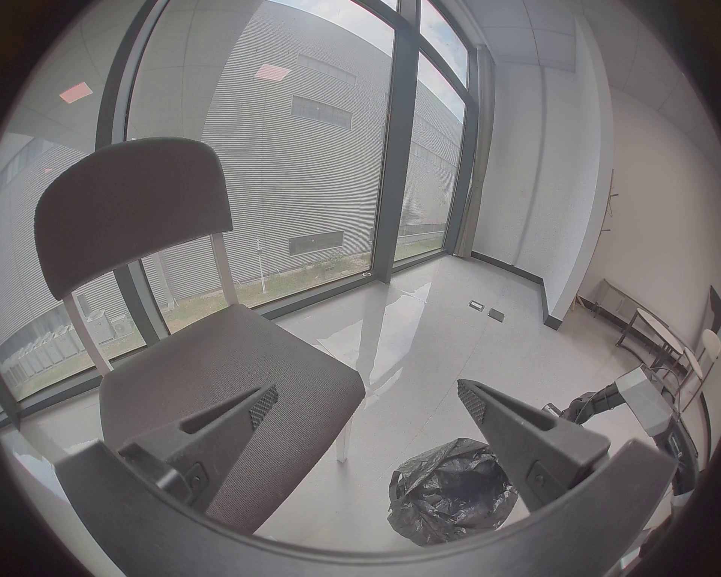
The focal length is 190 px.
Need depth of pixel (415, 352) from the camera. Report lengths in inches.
The camera is 36.3 in from pixel (415, 352).

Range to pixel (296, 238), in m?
It's roughly 1.018 m from the lens.

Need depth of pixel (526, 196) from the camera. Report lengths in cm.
Around 178.5 cm.

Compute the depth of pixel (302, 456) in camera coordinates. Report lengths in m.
Approximately 0.174 m.

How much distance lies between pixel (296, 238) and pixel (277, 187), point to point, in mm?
Best guess: 289 mm.

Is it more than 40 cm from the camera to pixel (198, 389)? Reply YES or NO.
NO

